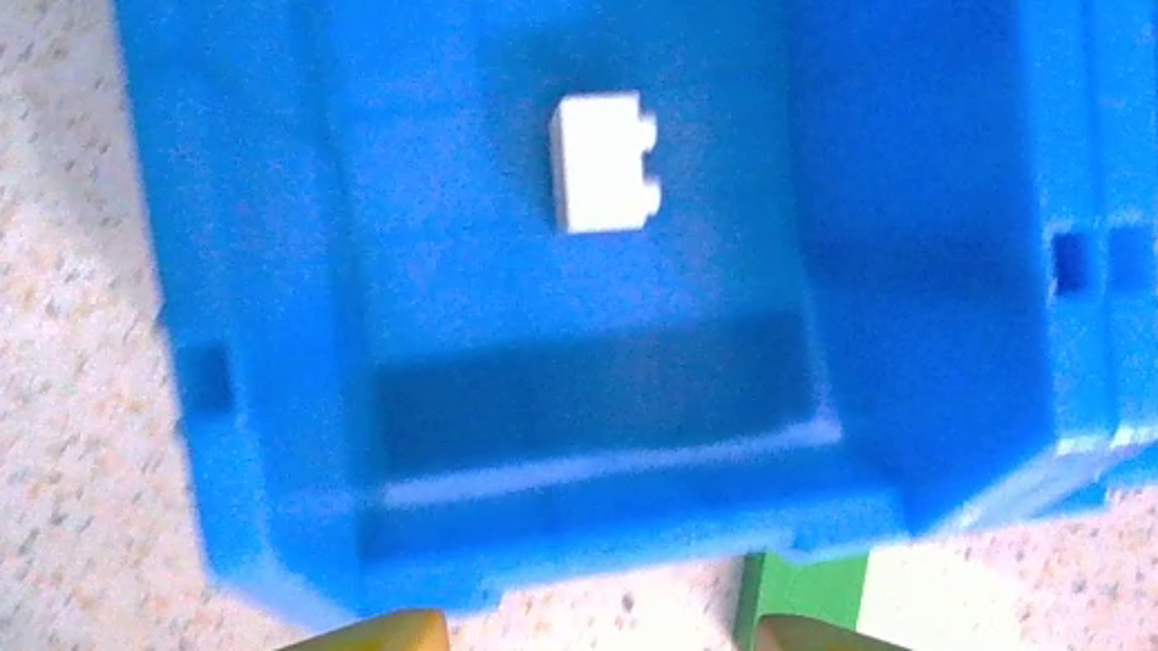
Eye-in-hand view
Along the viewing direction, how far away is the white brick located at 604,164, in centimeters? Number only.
21.2
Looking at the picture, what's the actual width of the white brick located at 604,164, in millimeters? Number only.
22
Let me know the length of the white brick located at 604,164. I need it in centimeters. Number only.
3.3
